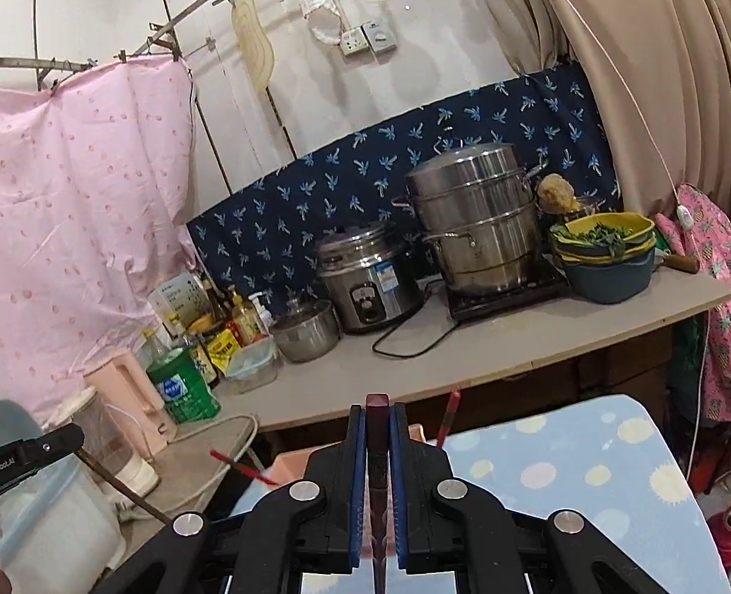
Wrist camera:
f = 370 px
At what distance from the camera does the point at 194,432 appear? ~0.745 m
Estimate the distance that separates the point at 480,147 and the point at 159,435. ~0.955 m
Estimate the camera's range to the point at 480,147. ~0.724 m
